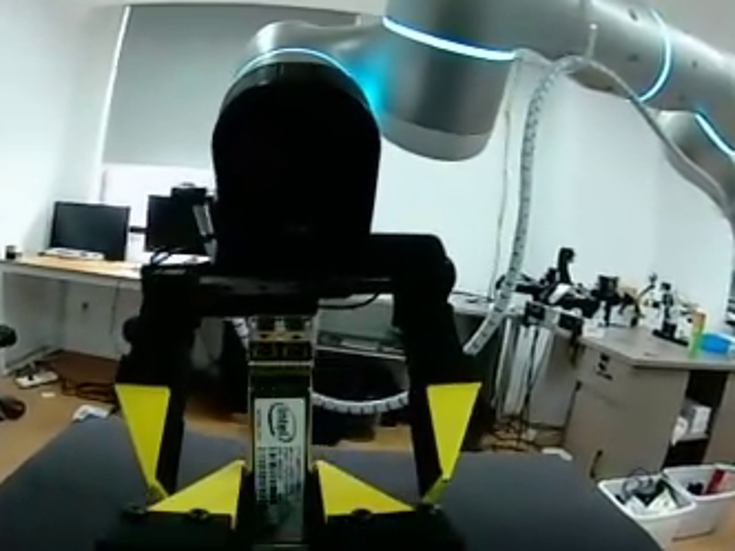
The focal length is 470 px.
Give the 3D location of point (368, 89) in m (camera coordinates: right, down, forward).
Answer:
(0.005, -0.133, 0.318)

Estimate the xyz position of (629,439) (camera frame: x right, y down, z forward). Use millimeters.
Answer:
(1137, 656, 1654)

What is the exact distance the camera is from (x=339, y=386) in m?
2.417

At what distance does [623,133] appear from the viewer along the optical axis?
2957 millimetres

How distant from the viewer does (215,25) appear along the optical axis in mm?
2716

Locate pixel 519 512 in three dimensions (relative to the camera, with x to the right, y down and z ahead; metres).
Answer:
(0.182, 0.259, 0.457)

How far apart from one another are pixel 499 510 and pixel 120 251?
2875 millimetres

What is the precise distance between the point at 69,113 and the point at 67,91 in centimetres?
16.9

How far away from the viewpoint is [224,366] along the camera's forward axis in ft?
8.300

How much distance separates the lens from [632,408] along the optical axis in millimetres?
1641

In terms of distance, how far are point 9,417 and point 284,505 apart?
2.384 m

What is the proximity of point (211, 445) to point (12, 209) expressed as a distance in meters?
2.580

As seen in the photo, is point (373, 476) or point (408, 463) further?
point (408, 463)

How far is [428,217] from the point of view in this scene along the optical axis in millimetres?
3010

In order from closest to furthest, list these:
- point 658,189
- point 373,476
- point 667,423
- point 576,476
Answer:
point 373,476, point 576,476, point 667,423, point 658,189

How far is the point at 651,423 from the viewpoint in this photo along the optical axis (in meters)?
1.663

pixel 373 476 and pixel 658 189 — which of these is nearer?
pixel 373 476

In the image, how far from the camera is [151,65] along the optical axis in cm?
270.2

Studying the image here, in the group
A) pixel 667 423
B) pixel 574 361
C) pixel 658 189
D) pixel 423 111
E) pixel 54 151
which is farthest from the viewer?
pixel 658 189

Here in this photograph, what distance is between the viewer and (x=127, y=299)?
279.6 cm

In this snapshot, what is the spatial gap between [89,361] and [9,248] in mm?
969

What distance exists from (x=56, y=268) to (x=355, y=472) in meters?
2.279

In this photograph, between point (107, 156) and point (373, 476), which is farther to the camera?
point (107, 156)
